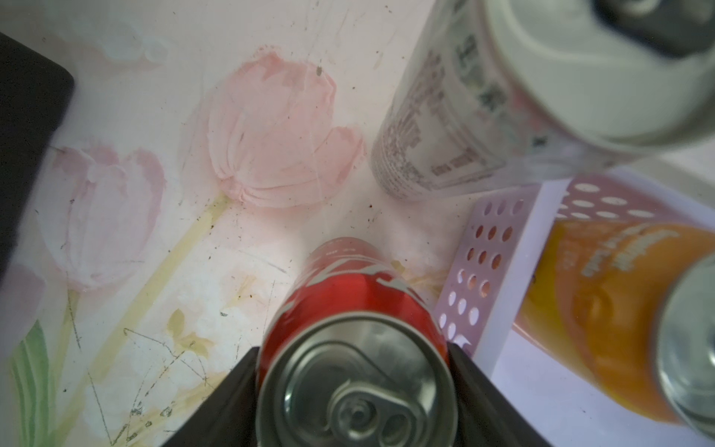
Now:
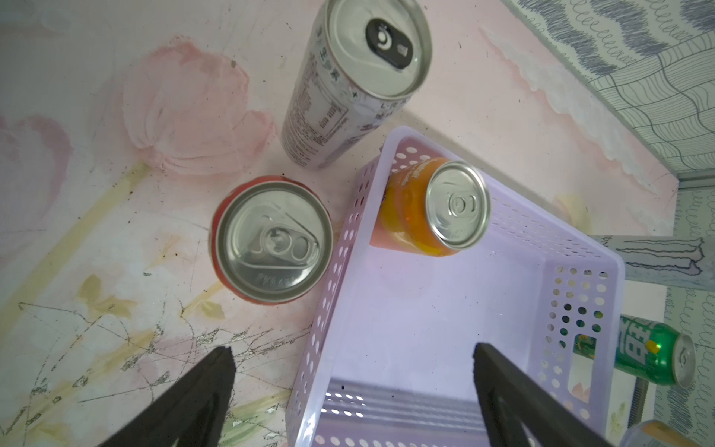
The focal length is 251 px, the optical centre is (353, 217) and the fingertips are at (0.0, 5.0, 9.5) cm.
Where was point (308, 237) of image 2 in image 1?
[408, 412]
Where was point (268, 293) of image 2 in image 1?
out of view
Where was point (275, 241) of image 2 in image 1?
[351, 414]
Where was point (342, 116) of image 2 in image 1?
[486, 170]
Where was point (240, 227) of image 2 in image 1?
[301, 376]
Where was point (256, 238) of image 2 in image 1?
[322, 405]
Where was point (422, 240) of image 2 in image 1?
[630, 398]
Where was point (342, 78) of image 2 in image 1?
[512, 107]
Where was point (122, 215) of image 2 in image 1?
[204, 250]
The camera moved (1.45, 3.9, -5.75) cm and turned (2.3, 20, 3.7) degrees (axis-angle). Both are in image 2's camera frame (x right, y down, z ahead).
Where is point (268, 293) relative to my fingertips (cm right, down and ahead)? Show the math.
Match in image 1: out of view, so can't triangulate
Depth by eye ≈ 12.1 cm
Right of the camera ≈ -4.1 cm
Down from the camera ≈ 3.4 cm
Offset = (right, down, depth) − fingertips = (-4.1, 3.4, 12.1) − (0.0, 5.0, 9.5) = (-4.1, -1.6, 2.6) cm
Between the fingers? no
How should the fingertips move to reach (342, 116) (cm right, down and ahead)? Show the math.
Match in image 1: (486, 170)
Lens distortion: small
Without the rotation = (486, 170) rotated by (-2.3, -20, -3.7) degrees = (385, 180)
Disparity in y = 180 − 116 = 64 px
Pixels from centre = 180 − 217 = -37 px
Depth = (focal length × move down − pixels from centre × move ahead) ÷ disparity = (251 × 3.9 − (-37) × (-5.75)) ÷ 64 = (978.9 − 212.75) ÷ 64 = 766.15 ÷ 64 = 12.0 cm
Right of the camera ≈ -0.5 cm
Down from the camera ≈ -4.6 cm
Offset = (right, down, depth) − fingertips = (-0.5, -4.6, 12.0) − (0.0, 5.0, 9.5) = (-0.5, -9.6, 2.5) cm
Between the fingers? no
